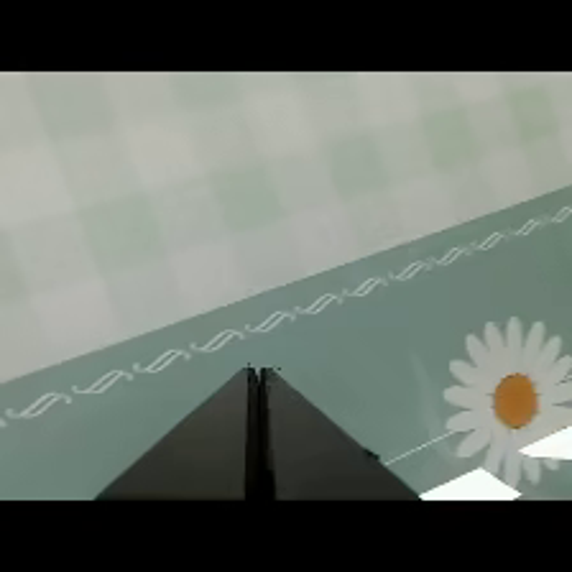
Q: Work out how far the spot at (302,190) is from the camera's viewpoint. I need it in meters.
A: 0.378 meters
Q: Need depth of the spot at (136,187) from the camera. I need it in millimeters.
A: 343 millimeters
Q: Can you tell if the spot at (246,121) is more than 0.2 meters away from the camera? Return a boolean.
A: True
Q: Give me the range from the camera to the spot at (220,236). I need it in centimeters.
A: 35.9 centimeters
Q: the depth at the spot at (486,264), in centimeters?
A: 42.3 centimeters
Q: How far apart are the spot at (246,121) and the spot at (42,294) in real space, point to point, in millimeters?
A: 155 millimeters
